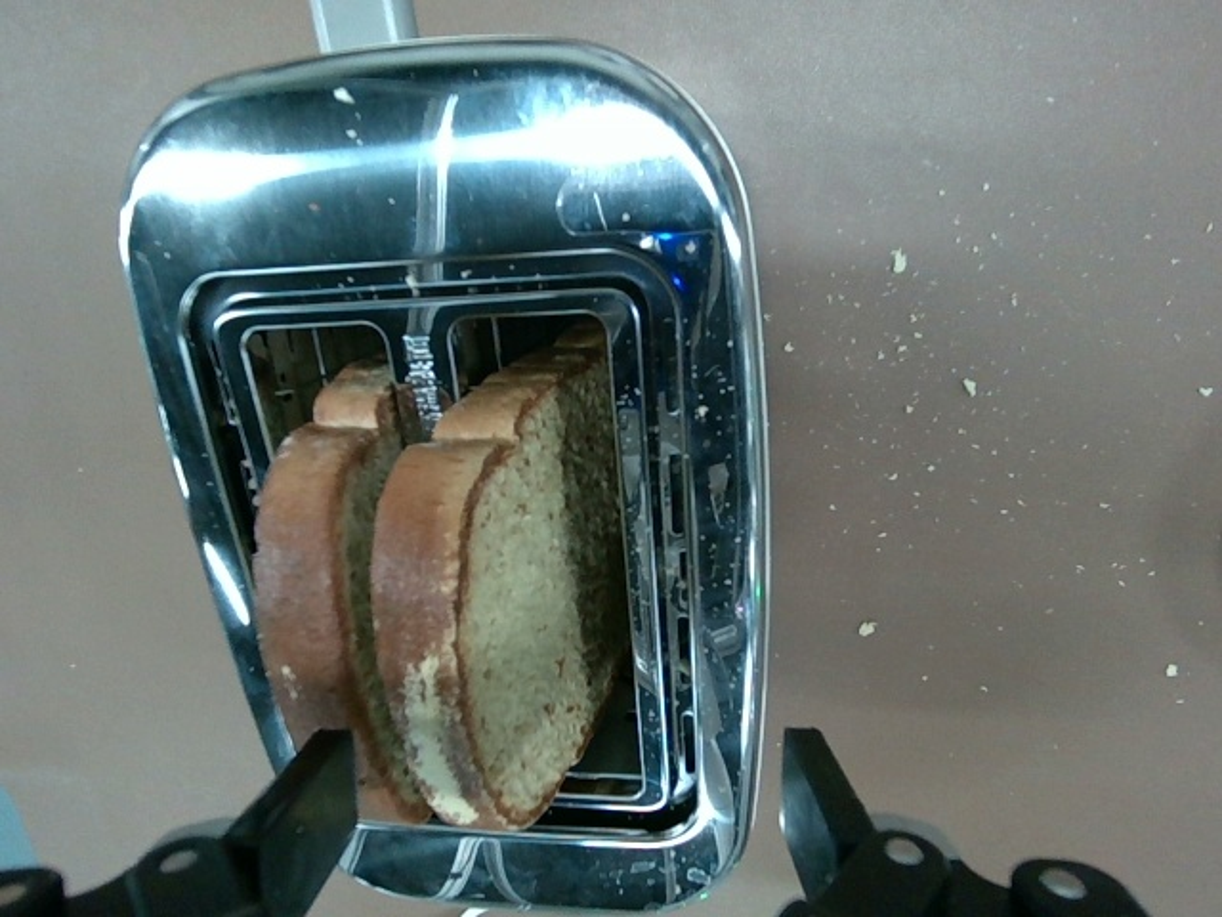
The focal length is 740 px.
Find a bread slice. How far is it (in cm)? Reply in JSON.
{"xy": [499, 539], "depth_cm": 15.6}
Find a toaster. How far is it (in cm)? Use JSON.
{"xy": [422, 205], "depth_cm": 15.4}
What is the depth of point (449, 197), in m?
0.153
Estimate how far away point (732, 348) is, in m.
0.159
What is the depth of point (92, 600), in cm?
45.3
